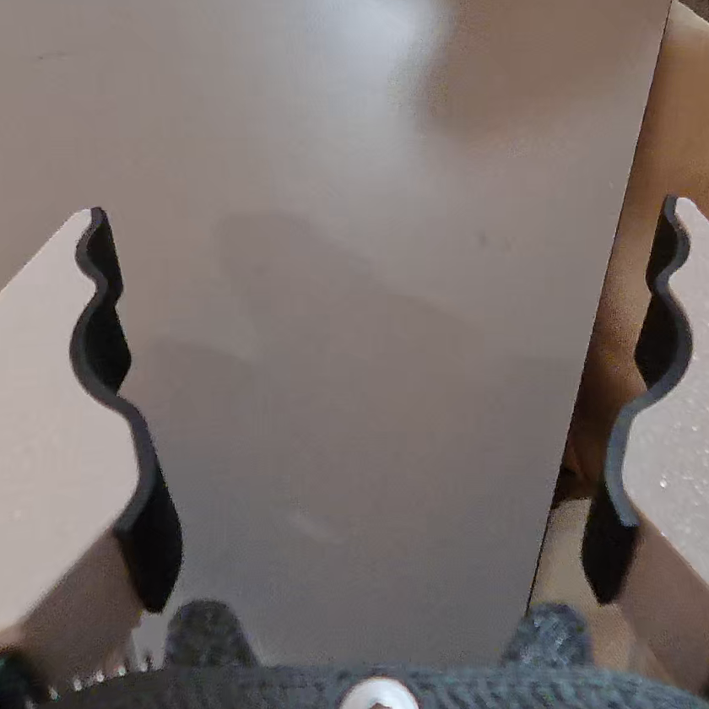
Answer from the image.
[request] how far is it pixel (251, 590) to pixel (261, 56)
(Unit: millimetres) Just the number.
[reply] 156
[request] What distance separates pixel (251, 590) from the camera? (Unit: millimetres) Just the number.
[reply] 160
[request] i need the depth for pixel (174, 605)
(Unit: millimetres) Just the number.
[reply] 158
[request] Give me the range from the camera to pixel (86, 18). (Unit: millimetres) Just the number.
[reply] 210
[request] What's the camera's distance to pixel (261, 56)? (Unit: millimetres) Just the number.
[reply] 211
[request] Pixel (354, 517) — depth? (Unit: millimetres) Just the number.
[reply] 167
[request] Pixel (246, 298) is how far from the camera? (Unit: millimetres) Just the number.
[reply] 183
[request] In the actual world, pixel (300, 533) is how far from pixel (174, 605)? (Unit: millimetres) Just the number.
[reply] 30
